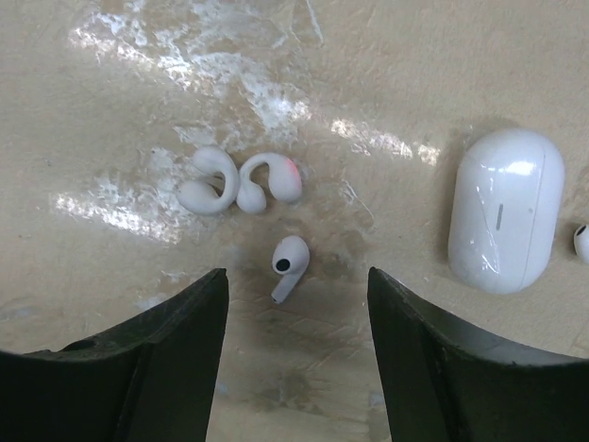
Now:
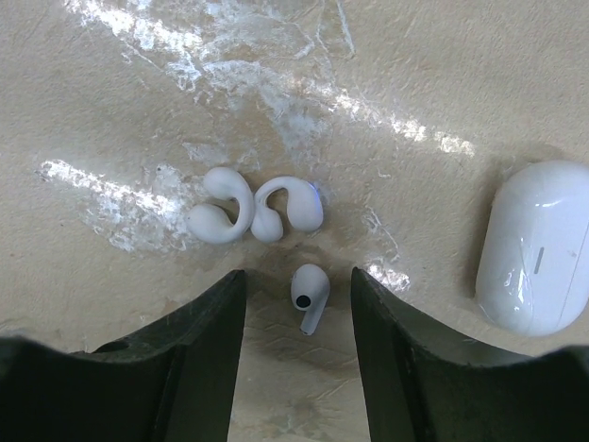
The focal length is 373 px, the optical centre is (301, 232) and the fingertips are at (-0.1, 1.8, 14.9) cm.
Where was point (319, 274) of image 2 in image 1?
[300, 244]
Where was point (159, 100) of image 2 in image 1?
[153, 90]
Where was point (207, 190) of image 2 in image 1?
[196, 168]
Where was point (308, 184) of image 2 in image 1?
[287, 159]
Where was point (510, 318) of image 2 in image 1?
[478, 276]
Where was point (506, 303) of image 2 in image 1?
[474, 261]
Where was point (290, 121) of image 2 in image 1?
[269, 104]
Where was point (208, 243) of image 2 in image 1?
[198, 216]
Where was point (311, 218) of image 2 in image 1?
[291, 190]
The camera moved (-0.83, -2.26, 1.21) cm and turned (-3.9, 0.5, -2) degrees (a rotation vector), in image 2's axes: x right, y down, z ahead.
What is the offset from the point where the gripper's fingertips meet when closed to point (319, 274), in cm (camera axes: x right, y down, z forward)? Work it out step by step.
In image 1: (300, 244)
Lens distortion: small
Without the rotation = (300, 244) rotated by (3.9, -0.5, 2) degrees = (297, 219)
Shift in y = 219 - 274 = -55 px
Pixels from centre = 219 - 232 = -13 px
Depth = (focal length · move down - pixels from centre · move ahead) / shift = (373 · (-2.26) - (-13) · 1.21) / (-55) = (-842.98 - (-15.73)) / (-55) = -827.25 / (-55) = 15.0 cm
Right of the camera = (x - centre x) · depth / focal length = (319 - 301) · 15.0 / 373 = 0.7 cm
Down from the camera = (y - centre y) · depth / focal length = (274 - 232) · 15.0 / 373 = 1.7 cm
From the fingertips = (right, down, depth) - fingertips = (0.7, 1.7, 15.0) - (-0.1, 1.8, 14.9) = (0.8, -0.1, 0.1) cm
Between the fingers? yes
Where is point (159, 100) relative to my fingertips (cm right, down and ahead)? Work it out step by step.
In image 1: (153, 90)
Lens distortion: small
Without the rotation = (153, 90) rotated by (3.9, -0.5, 2) degrees = (150, 54)
Shift in y = 54 - 100 = -46 px
Pixels from centre = 54 - 232 = -178 px
Depth = (focal length · move down - pixels from centre · move ahead) / shift = (373 · (-2.26) - (-178) · 1.21) / (-46) = (-842.98 - (-215.38)) / (-46) = -627.6 / (-46) = 13.6 cm
Right of the camera = (x - centre x) · depth / focal length = (159 - 301) · 13.6 / 373 = -5.2 cm
Down from the camera = (y - centre y) · depth / focal length = (100 - 232) · 13.6 / 373 = -4.8 cm
From the fingertips = (right, down, depth) - fingertips = (-5.2, -4.8, 13.6) - (-0.1, 1.8, 14.9) = (-5.1, -6.6, -1.3) cm
Between the fingers? no
